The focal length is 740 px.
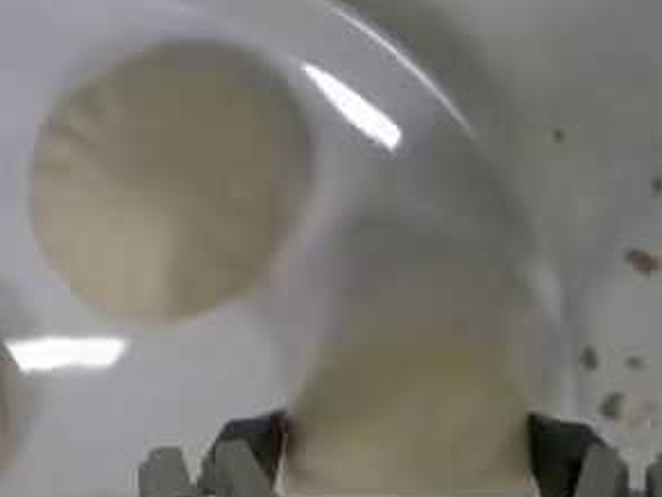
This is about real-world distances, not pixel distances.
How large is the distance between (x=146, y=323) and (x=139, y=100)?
0.237 feet

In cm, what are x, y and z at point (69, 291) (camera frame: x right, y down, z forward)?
(-8.8, 1.4, 25.3)

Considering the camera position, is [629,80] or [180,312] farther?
[629,80]

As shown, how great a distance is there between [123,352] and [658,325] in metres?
0.198

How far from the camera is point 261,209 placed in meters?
0.242

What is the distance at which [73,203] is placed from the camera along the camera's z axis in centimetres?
22.9

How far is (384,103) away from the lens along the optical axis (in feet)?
0.806

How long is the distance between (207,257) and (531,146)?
12.5 centimetres

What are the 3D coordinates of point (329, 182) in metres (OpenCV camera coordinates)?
(0.000, -0.022, 0.254)

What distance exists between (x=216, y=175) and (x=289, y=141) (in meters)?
0.028

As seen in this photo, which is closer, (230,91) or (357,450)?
(357,450)

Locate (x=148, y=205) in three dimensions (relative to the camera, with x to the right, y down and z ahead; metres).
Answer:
(-0.055, -0.013, 0.228)

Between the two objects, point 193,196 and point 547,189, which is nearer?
point 193,196

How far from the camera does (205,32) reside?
239mm

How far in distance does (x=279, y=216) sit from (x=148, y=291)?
0.049 metres

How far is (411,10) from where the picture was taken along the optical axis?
264 millimetres

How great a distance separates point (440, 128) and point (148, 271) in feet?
0.346

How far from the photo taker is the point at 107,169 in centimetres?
22.7

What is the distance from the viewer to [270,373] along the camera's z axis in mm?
262

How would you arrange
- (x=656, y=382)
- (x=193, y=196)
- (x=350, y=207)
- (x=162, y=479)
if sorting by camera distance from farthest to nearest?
(x=656, y=382) > (x=350, y=207) > (x=193, y=196) > (x=162, y=479)

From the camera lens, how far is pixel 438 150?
250 mm

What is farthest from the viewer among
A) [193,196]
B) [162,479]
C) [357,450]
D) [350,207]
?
[350,207]

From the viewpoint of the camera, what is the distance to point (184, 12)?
23.7 centimetres
